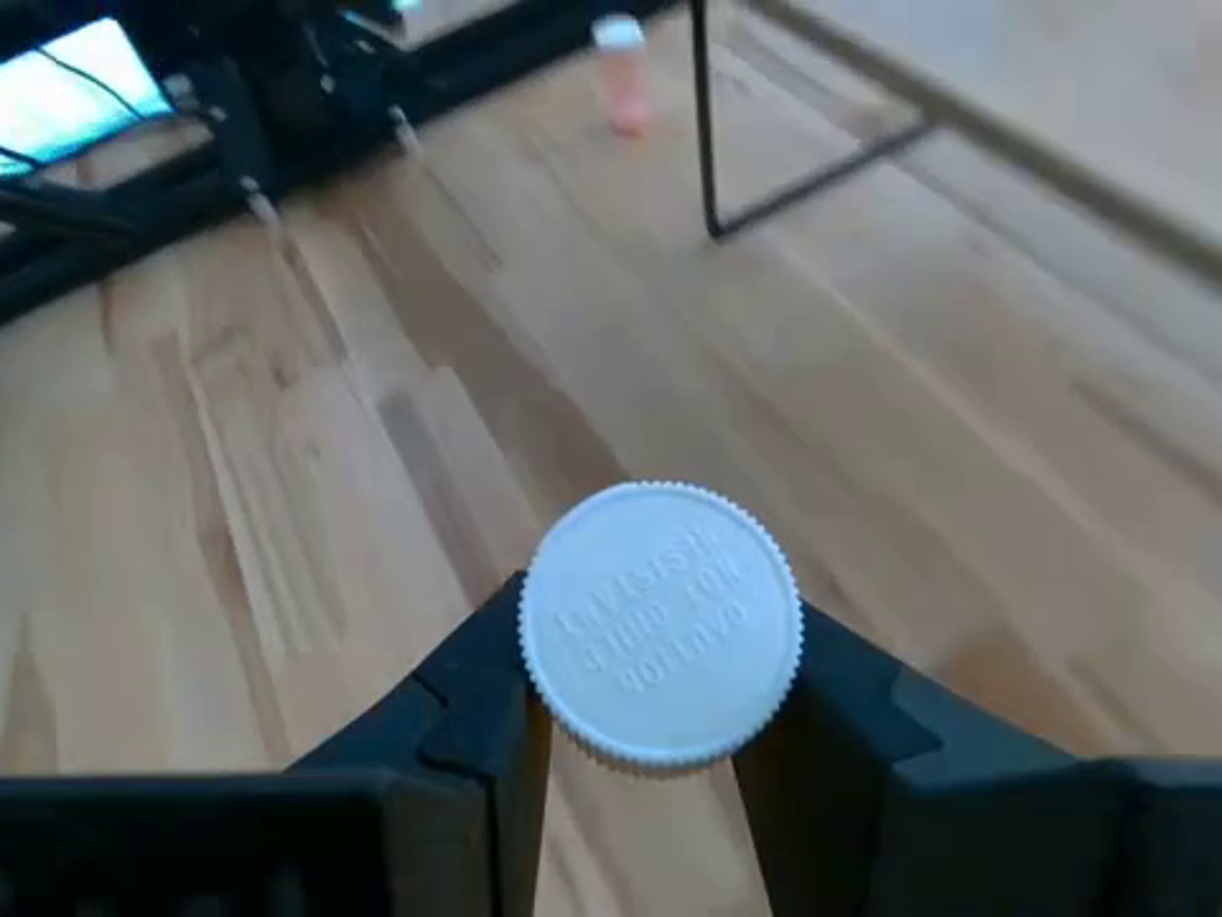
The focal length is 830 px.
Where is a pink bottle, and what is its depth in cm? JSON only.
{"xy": [622, 42], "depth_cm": 46.9}
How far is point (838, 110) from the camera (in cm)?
48.1
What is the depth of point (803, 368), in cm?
37.8
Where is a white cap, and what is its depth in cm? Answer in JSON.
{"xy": [660, 625], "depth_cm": 7.6}
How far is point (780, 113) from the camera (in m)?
0.491
